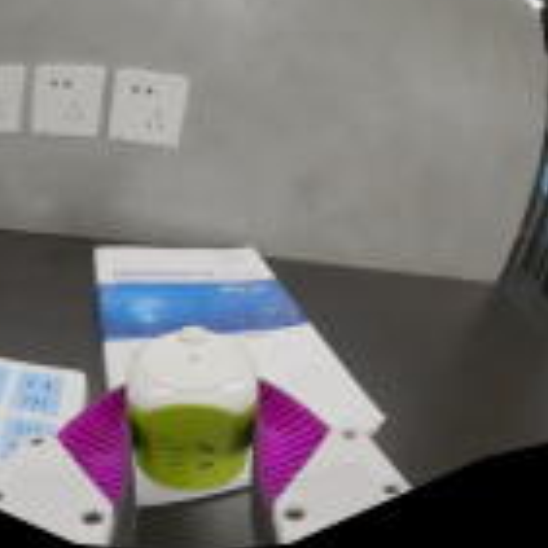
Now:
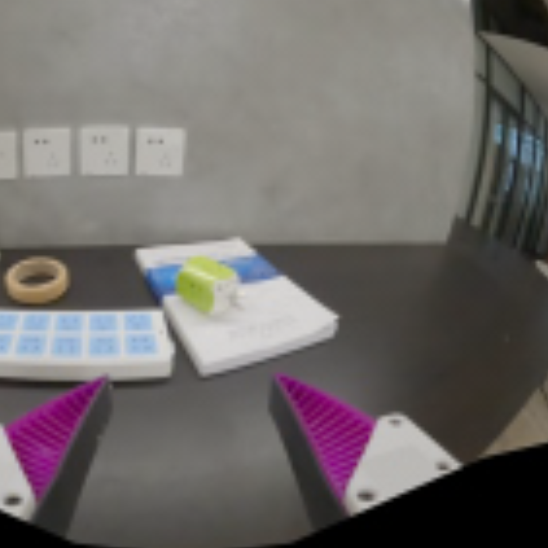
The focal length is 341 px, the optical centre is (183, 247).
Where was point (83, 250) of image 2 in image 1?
[30, 237]
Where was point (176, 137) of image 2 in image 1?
[175, 89]
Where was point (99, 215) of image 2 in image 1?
[54, 192]
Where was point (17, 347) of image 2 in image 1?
out of view
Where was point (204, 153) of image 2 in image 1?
[215, 118]
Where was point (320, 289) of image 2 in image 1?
[358, 347]
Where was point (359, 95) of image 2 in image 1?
[435, 78]
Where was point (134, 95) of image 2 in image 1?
[118, 23]
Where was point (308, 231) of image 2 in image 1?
[349, 249]
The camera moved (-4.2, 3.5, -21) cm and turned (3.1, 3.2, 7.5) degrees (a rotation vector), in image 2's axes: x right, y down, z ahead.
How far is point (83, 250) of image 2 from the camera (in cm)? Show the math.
Same point in image 1: (30, 237)
Lens distortion: too large to triangulate
Estimated depth: about 63.0 cm
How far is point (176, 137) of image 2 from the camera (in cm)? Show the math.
Same point in image 1: (175, 89)
Lens distortion: too large to triangulate
Estimated depth: about 59.3 cm
